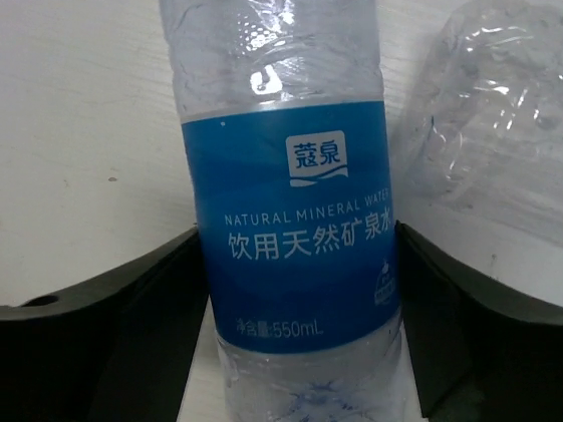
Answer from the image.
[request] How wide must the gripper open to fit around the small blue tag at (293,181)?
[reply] 5.4 centimeters
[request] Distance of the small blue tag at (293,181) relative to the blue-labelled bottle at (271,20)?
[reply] 3.9 centimeters
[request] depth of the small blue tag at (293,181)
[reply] 9.4 centimeters
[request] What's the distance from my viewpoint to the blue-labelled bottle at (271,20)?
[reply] 9.3 centimeters
